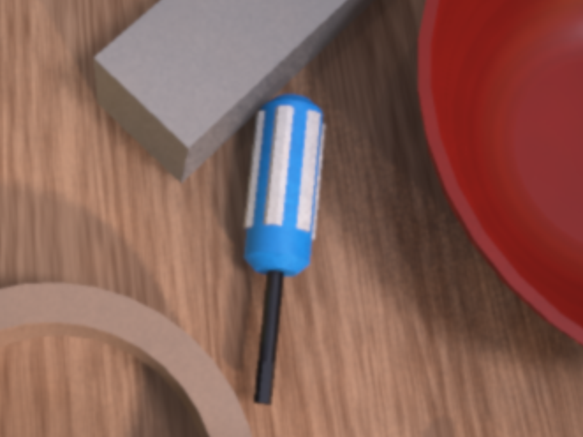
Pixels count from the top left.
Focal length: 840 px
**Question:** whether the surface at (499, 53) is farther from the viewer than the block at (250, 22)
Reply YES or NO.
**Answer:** YES.

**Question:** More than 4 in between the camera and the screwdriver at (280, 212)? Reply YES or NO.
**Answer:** YES.

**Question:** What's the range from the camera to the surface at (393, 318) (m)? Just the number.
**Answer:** 0.226

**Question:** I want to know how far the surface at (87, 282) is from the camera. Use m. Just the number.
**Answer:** 0.213

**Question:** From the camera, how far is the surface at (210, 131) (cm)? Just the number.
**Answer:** 20.3

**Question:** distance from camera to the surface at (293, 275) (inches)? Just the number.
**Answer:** 8.5

